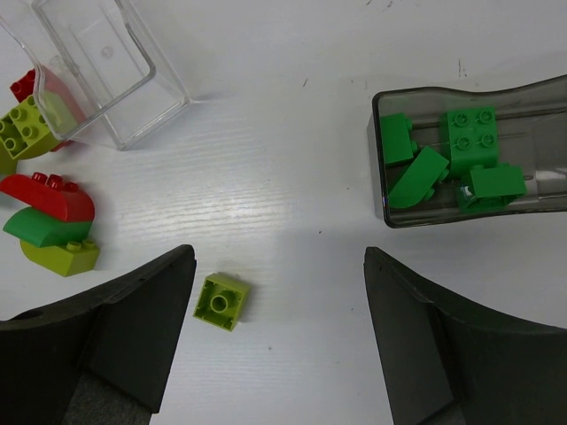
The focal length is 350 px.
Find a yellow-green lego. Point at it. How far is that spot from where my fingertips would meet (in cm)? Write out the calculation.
Where the fingertips would meet: pixel (277, 254), depth: about 14.9 cm
Yellow-green lego: pixel (72, 258), depth: about 25.8 cm
Ahead = object depth - fingertip depth = 25.8 - 14.9 = 10.9 cm
Right of the fingertips: about -15.8 cm
Down from the fingertips: about 1.8 cm
Distance = sqrt(ahead^2 + right^2 + down^2) = sqrt(10.9^2 + (-15.8)^2 + 1.8^2) = 19.3 cm
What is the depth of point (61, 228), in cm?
25.7
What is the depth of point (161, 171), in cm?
28.3
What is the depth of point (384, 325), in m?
0.119
